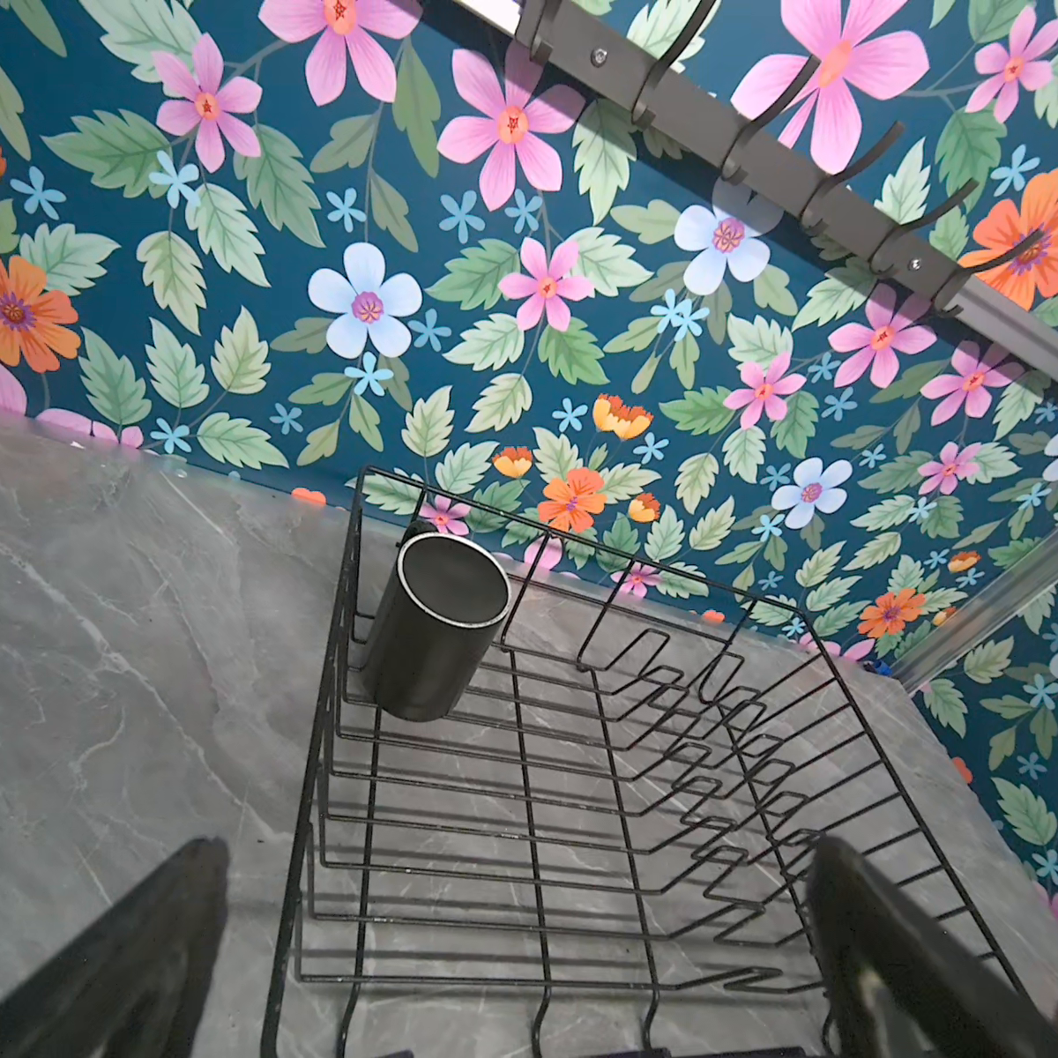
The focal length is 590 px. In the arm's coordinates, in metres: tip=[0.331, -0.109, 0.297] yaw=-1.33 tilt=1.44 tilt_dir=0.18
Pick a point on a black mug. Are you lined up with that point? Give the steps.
Black mug: pixel (435, 622)
Spot straight below the gripper: below the image
Gap right in the image: about 0.022 m
Gap up in the image: about 0.216 m
Image right, in the arm's axes = (cos(yaw), sin(yaw)) = (cos(-1.33), sin(-1.33)) = (0.238, -0.971)
Image up, in the arm's axes = (-sin(yaw), cos(yaw)) = (0.971, 0.238)
Move = gap right * image right + gap up * image up = 0.022 * (0.238, -0.971) + 0.216 * (0.971, 0.238) = (0.215, 0.030) m
New position = tip + move = (0.331, -0.109) + (0.215, 0.030) = (0.546, -0.079) m
Length of the move = sqrt(0.215^2 + 0.030^2) = 0.217 m
Lined up (within 0.02 m)? 0.217 >= 0.02, so no
